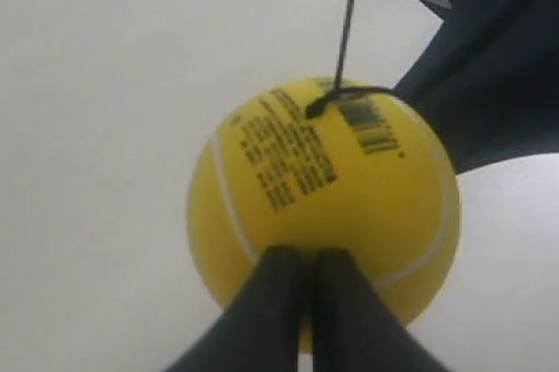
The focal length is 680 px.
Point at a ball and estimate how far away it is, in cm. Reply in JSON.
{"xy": [321, 203], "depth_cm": 13.2}
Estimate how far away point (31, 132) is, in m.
0.42
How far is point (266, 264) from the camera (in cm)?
12.1
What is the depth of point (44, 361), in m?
0.30
